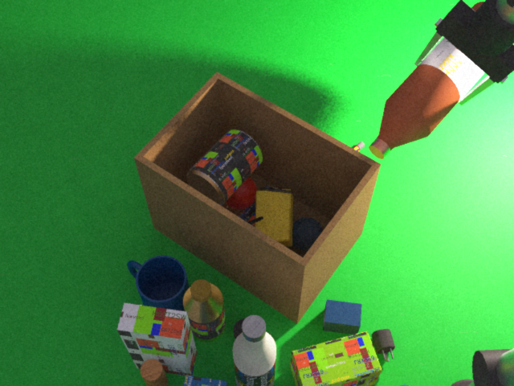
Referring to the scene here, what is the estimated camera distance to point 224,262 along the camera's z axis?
1.097 metres

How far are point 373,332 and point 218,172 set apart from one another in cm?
34.8

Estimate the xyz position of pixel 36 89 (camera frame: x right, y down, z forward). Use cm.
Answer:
(-43.4, -20.3, 134.9)

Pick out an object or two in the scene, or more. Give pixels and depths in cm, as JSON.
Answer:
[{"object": "bottle", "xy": [426, 96], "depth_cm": 105.1}, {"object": "block", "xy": [342, 317], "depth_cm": 106.3}]

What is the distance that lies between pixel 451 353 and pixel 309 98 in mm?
547

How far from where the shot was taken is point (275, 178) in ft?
3.953

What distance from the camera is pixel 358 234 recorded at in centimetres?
115.6

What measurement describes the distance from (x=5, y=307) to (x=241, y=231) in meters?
0.441

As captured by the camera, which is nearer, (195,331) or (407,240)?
(195,331)

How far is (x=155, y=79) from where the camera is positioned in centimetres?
136.2

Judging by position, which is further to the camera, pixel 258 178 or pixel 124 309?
pixel 258 178

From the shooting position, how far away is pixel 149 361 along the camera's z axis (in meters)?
0.992

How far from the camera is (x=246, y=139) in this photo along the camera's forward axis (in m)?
1.071

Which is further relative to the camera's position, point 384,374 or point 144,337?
point 384,374

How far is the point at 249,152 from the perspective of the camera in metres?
1.067

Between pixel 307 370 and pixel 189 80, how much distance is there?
0.641 metres

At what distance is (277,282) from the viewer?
3.339 feet

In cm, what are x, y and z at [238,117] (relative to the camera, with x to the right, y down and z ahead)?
(-3.1, -12.5, 112.8)
